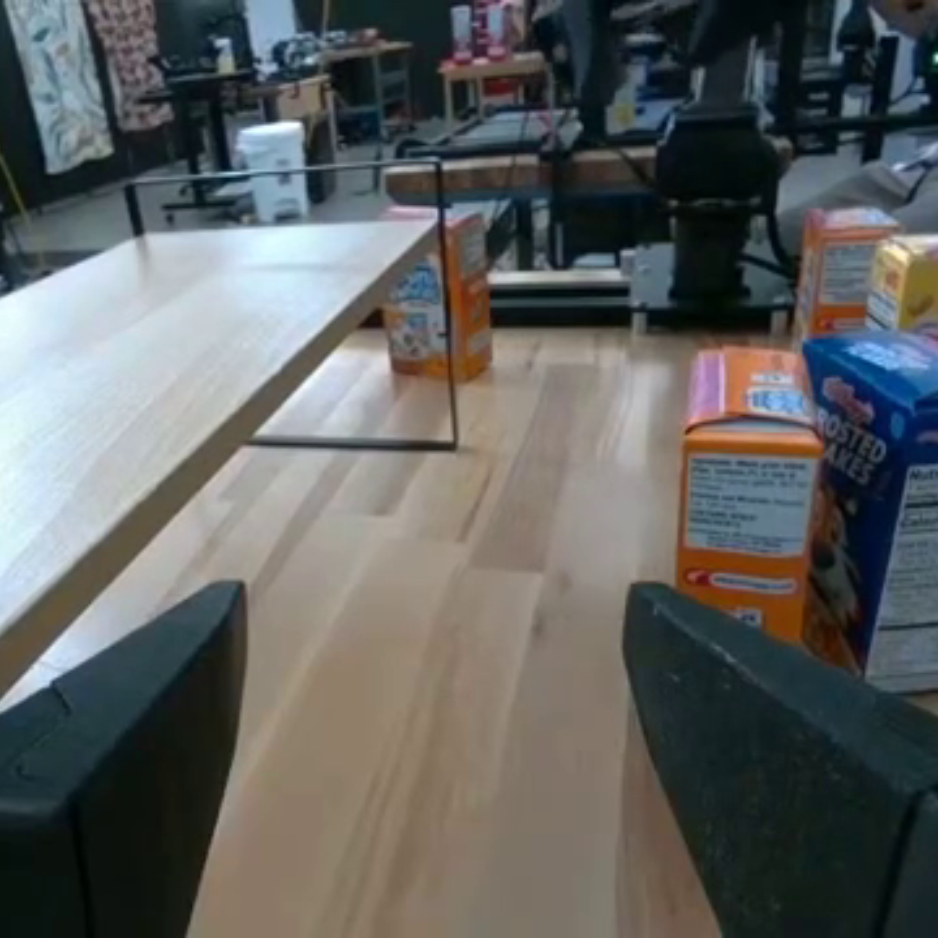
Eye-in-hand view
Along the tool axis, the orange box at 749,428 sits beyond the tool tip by 6.0in.
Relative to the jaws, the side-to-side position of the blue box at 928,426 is 6.5in to the right.
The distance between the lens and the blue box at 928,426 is 10.4in.
